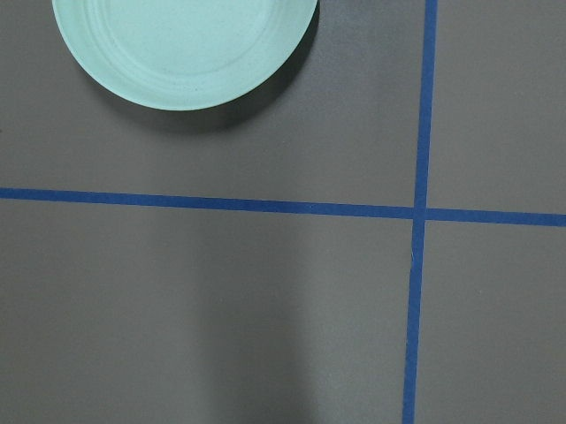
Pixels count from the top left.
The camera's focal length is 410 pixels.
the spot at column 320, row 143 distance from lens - 0.355 meters
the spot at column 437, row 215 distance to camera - 0.348 meters
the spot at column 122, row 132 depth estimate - 0.369 meters
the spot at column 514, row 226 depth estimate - 0.344 meters
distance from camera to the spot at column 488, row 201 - 0.345 meters
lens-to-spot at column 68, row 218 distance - 0.375 meters
